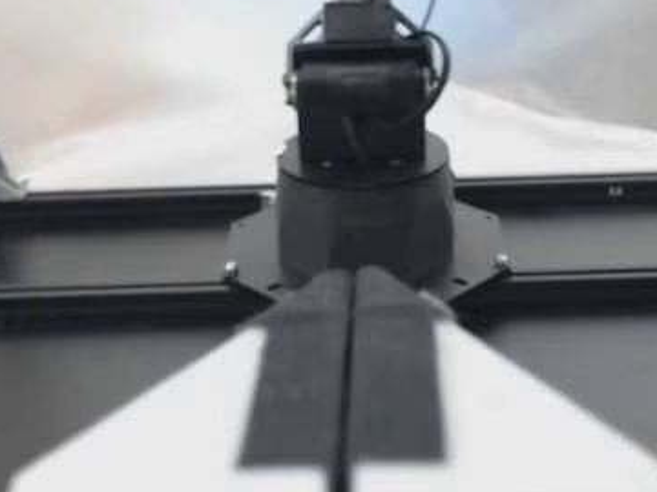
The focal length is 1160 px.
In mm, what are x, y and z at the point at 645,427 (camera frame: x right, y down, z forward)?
(186, 107, 678)

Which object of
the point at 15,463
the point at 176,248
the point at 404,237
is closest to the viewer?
the point at 15,463

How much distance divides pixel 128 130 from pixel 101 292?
217 millimetres

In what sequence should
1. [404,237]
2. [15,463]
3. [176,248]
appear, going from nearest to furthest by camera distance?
1. [15,463]
2. [404,237]
3. [176,248]

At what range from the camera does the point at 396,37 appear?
70.8cm

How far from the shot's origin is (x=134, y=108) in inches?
38.86

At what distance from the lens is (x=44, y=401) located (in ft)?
2.37

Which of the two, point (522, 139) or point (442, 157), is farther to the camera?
point (522, 139)

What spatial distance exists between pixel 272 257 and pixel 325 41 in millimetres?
187

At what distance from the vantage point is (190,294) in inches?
32.36

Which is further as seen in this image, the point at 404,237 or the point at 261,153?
the point at 261,153

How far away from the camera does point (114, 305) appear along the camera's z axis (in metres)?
0.82

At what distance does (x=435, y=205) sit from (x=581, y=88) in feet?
0.91

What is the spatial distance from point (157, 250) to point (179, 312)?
112 mm

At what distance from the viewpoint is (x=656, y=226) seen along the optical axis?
93.5 centimetres

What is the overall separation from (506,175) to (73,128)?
36.9cm

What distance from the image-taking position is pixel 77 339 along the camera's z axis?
795 millimetres

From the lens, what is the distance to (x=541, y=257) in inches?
35.07

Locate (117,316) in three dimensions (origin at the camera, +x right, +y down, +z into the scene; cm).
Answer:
(-14.9, 5.0, 82.4)

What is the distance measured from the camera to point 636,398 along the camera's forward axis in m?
0.71

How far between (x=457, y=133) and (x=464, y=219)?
0.511ft

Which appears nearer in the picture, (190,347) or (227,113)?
(190,347)

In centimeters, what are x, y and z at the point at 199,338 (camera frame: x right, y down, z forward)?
(-8.8, 6.3, 79.1)
